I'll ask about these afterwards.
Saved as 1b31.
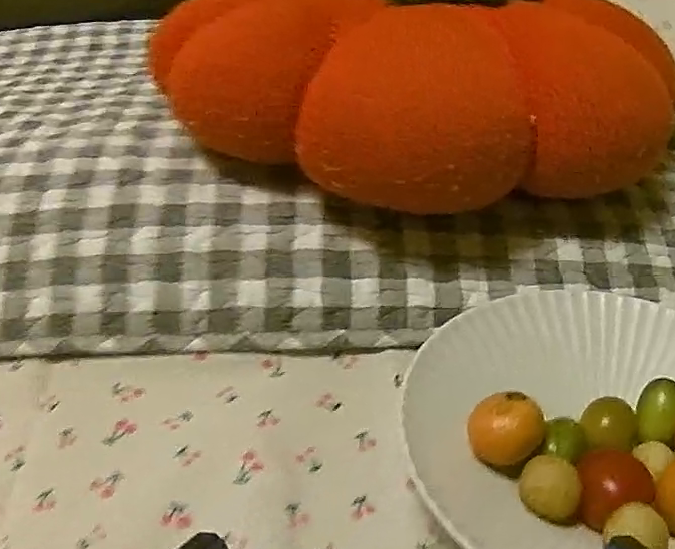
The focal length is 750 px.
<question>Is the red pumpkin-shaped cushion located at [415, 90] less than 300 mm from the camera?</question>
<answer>no</answer>
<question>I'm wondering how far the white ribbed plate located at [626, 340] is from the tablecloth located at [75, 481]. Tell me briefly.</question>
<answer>Roughly 293 mm.</answer>
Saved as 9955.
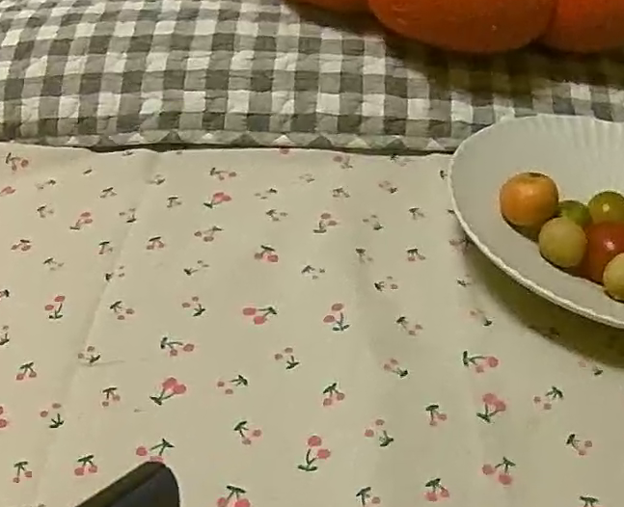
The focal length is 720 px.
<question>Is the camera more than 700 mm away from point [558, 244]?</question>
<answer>no</answer>
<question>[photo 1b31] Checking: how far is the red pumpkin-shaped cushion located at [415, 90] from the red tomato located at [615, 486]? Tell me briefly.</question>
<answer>It comes to 220 mm.</answer>
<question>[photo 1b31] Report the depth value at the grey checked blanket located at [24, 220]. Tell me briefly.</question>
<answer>Looks like 417 mm.</answer>
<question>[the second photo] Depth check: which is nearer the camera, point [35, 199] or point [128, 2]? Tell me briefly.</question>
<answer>Closer: point [35, 199]</answer>
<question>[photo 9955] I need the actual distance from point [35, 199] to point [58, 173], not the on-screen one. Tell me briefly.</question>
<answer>I get 29 mm.</answer>
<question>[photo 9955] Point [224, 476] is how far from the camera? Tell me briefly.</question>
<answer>Around 293 mm.</answer>
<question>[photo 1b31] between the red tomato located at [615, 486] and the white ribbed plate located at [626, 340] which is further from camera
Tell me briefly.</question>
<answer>My answer is the white ribbed plate.</answer>
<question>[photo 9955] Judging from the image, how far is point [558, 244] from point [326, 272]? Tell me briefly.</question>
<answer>I get 127 mm.</answer>
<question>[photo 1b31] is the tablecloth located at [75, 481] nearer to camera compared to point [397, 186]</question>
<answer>yes</answer>
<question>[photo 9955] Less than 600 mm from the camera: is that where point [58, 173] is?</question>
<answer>yes</answer>
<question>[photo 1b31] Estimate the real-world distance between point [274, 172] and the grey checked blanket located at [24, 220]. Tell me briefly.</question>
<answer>Around 154 mm.</answer>
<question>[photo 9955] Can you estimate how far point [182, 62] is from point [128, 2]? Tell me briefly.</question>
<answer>Best guess: 92 mm.</answer>
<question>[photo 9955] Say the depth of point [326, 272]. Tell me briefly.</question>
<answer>Close to 388 mm.</answer>
